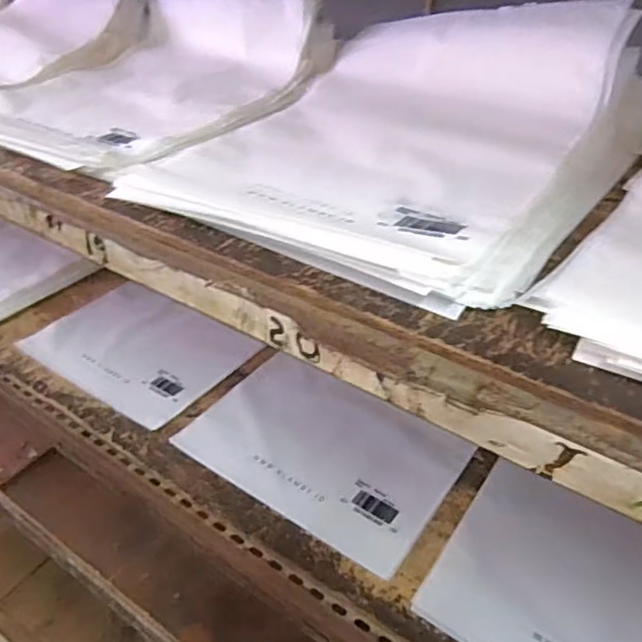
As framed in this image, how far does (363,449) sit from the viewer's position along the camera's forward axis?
27.28 inches

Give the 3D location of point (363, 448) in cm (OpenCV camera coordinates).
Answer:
(4.8, 14.6, 69.6)

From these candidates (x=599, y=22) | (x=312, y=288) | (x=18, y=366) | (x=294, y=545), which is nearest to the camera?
(x=312, y=288)

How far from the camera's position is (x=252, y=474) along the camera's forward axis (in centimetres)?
67.4

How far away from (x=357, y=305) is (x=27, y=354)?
64.4 cm

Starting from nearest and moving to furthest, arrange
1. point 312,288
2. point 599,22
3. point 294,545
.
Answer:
point 312,288, point 599,22, point 294,545

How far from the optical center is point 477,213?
441 millimetres

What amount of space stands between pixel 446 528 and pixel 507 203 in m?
0.34

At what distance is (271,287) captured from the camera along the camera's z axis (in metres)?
0.40

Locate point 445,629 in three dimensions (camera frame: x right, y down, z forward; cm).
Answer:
(10.9, 27.1, 53.8)

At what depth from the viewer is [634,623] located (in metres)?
0.54

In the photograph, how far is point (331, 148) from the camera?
0.56 meters

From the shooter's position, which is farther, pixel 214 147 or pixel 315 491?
pixel 315 491

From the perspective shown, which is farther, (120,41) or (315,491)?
(120,41)

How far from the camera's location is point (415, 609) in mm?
552

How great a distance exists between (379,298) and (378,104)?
1.022 feet

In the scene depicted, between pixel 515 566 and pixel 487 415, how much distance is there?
334 mm

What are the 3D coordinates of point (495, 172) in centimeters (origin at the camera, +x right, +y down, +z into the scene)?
(13.9, -11.9, 48.8)

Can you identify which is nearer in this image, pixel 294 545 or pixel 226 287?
pixel 226 287

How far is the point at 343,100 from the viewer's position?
638mm

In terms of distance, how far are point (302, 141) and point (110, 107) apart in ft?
0.81

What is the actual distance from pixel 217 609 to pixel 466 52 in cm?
72.3

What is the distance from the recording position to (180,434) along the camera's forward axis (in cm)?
72.1
